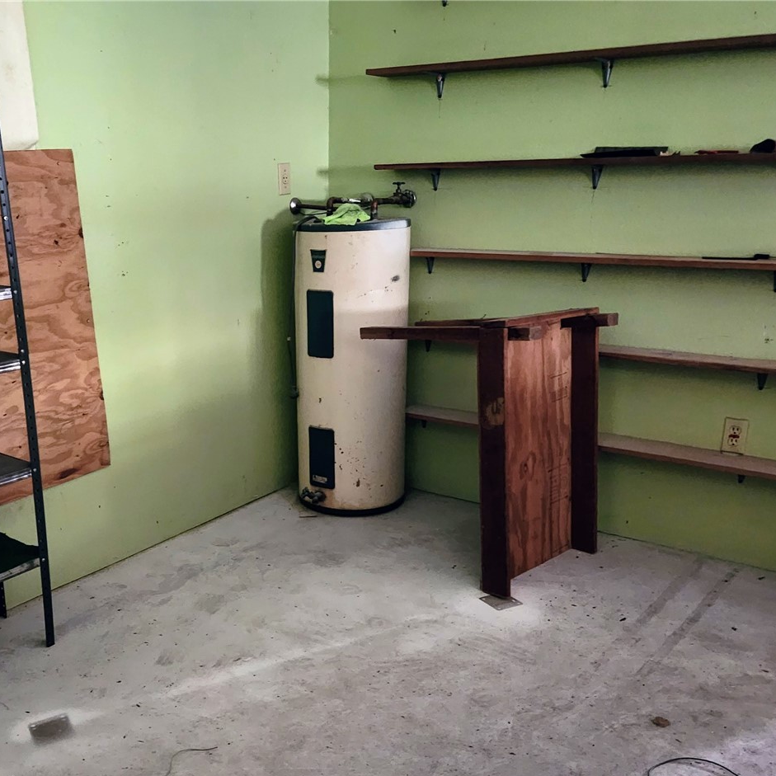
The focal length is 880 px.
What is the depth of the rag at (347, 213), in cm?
330.2
